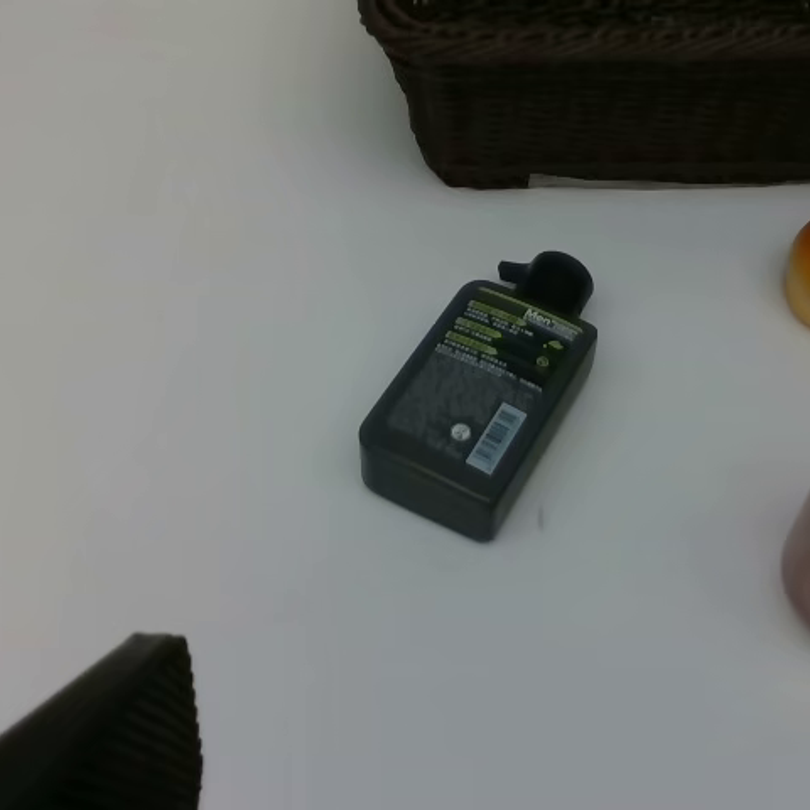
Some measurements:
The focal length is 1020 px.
Query: Fingertips to the dark-green bottle, what's the distance? Report lengths in centimetres. Answer in a sentence.
Result: The Euclidean distance from the gripper fingertips to the dark-green bottle is 28.5 centimeters.
